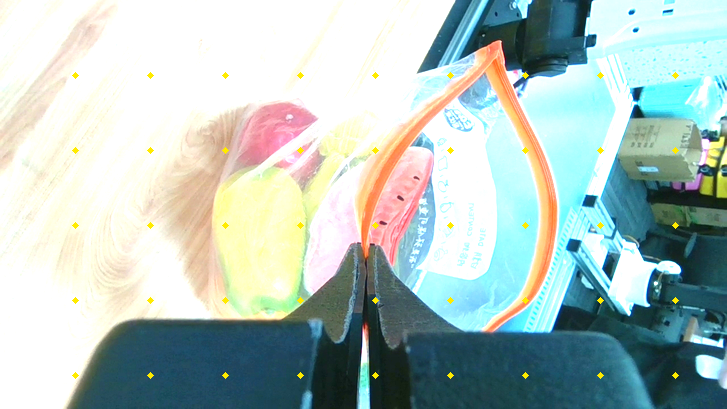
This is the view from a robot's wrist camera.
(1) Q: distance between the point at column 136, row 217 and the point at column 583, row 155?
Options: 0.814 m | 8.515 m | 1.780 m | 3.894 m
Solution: 0.814 m
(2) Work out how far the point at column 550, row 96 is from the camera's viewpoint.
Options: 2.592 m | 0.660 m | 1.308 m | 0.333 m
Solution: 0.660 m
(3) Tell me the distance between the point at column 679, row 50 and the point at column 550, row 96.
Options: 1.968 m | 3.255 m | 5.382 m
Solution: 1.968 m
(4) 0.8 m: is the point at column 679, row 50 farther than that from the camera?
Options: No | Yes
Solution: Yes
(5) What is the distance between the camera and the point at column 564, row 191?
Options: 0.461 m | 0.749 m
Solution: 0.749 m
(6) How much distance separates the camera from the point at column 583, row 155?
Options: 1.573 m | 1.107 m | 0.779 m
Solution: 0.779 m
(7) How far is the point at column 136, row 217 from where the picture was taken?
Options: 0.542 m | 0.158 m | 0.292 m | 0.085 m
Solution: 0.292 m
